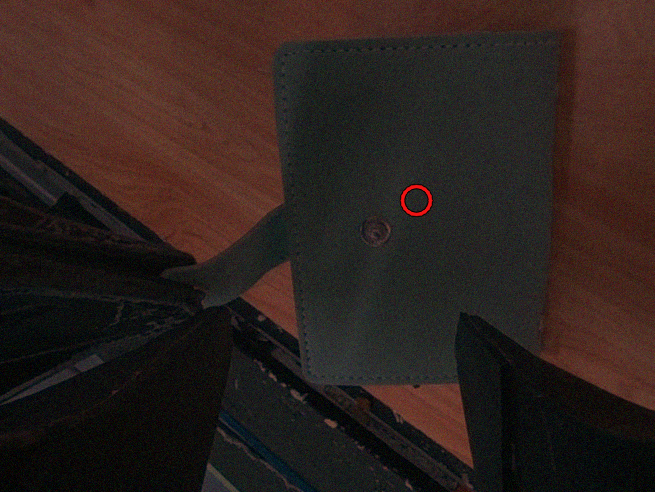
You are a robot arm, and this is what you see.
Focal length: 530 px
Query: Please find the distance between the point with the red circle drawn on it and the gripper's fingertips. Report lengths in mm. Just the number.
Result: 40
